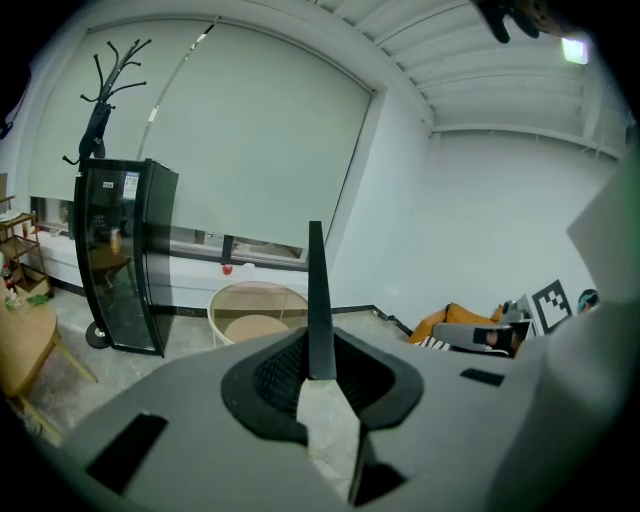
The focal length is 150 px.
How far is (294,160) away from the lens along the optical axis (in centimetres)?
111.3

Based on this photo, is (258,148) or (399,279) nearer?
(258,148)

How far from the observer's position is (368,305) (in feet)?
6.54

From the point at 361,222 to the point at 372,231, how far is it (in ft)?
0.64

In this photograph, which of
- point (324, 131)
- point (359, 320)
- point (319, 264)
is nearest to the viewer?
point (319, 264)

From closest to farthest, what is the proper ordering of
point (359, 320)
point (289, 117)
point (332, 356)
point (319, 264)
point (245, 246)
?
point (332, 356), point (319, 264), point (289, 117), point (245, 246), point (359, 320)

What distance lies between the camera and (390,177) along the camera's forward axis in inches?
54.15

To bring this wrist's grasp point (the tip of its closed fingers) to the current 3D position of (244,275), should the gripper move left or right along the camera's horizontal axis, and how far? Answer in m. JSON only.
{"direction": "left", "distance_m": 0.602}

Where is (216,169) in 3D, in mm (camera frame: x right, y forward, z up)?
(-740, 878, 624)

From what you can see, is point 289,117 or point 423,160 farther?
point 423,160

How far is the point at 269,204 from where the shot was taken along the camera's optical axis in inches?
45.42

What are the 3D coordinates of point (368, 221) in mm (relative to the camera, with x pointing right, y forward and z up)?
(485, 1432, 340)

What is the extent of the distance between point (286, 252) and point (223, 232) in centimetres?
77.2

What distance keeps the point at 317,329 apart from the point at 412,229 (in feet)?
6.91

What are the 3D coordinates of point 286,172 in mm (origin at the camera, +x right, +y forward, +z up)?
(-266, 1121, 678)

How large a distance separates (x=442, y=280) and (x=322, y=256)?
192.7cm

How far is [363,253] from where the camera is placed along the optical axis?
155.6cm

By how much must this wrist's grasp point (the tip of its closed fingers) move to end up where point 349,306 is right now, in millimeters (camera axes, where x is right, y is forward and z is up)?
(364, 1683, -573)

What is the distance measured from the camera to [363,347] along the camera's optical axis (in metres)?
0.07

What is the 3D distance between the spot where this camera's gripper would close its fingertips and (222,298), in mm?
944

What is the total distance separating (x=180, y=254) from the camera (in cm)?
100.9

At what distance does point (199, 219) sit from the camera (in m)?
0.94

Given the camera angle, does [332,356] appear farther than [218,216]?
No

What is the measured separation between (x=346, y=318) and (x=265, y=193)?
1.57 m

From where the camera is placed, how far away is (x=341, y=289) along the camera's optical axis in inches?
63.19

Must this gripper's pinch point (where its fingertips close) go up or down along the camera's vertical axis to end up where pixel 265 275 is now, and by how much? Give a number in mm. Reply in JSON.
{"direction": "down", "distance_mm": 121}

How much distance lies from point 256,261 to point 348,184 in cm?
114.7
